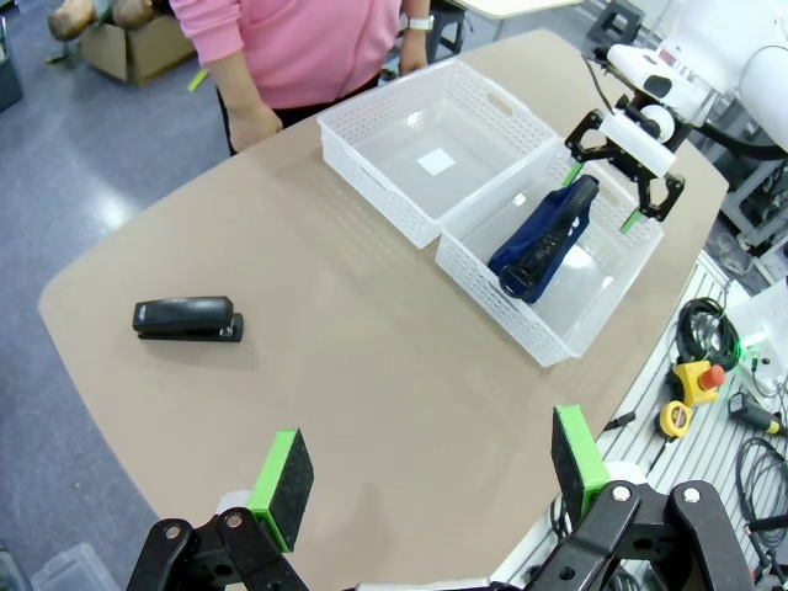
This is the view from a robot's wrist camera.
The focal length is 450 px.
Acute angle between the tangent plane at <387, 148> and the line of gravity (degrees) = 89°
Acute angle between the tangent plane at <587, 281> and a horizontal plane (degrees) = 1°
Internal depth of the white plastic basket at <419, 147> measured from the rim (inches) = 2.8 inches
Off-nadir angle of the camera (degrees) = 29°
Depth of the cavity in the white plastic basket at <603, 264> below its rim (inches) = 2.8 inches
